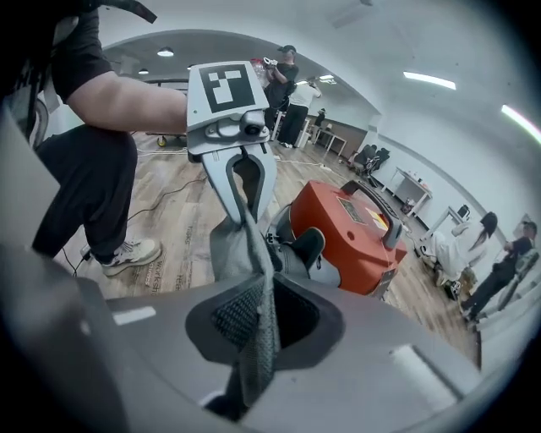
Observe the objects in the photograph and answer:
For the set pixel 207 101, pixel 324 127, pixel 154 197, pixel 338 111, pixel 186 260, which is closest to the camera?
pixel 207 101

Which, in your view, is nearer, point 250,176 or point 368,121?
point 250,176

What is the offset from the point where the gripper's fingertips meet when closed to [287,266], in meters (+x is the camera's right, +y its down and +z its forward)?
(0.027, 0.008, 0.029)

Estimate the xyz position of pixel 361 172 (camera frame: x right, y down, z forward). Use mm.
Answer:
(2521, -1078, 2999)

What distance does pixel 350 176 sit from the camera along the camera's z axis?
2.491 meters

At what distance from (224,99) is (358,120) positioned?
224.42 inches

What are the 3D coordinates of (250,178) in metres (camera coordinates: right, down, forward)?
(-0.031, -0.053, 0.199)

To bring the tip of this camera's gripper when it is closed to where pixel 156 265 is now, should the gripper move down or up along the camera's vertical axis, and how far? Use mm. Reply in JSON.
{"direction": "down", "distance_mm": 155}

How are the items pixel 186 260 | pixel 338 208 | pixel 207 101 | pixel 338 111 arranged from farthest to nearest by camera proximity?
pixel 338 111 > pixel 186 260 > pixel 338 208 > pixel 207 101

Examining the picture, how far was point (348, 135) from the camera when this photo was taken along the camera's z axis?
13.114 ft

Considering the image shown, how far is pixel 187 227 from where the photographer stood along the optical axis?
549mm

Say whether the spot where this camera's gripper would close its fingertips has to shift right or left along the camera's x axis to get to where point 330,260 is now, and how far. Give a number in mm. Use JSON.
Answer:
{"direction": "right", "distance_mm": 83}

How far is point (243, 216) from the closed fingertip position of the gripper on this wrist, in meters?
0.079

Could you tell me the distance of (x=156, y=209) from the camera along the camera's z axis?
55.3cm

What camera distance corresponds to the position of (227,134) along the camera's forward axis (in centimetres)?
13.1

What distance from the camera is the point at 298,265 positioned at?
138 mm

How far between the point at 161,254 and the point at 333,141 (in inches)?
245.23

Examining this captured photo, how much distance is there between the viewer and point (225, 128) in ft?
0.423

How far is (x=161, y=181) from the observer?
714 mm

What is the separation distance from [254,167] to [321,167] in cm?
230.9

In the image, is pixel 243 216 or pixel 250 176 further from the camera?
pixel 250 176

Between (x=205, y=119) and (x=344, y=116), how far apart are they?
5.957 meters

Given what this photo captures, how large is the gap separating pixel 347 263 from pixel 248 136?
19.9 cm

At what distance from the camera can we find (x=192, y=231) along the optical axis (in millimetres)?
542

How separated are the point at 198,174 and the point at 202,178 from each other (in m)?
0.076

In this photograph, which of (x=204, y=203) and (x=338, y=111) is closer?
(x=204, y=203)

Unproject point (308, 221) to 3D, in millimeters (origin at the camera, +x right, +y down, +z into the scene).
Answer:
(54, 14, 177)
